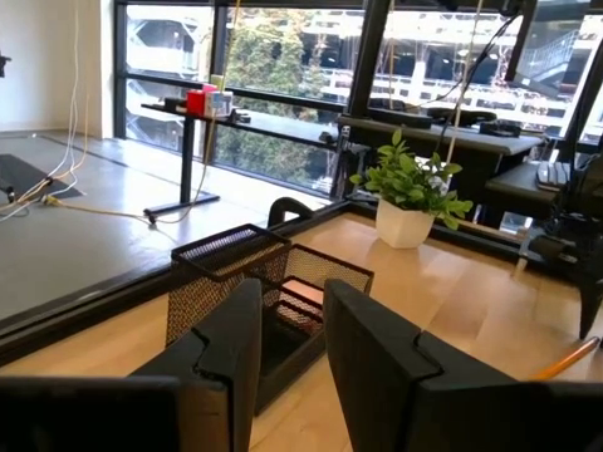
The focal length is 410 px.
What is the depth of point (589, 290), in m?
0.44
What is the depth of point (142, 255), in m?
2.36
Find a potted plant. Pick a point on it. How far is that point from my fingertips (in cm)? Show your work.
Where the fingertips would meet: at (290, 301), depth ≈ 11.0 cm
Potted plant: at (408, 195), depth ≈ 60.6 cm
Forward = object depth - fingertip depth = 60.6 - 11.0 = 49.6 cm
Right of the fingertips ≈ 22.4 cm
Down from the fingertips ≈ -7.1 cm
Straight-line distance = √(forward² + right² + down²) = √(49.6² + 22.4² + (-7.1)²) = 54.9 cm
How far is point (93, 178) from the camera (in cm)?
356.1
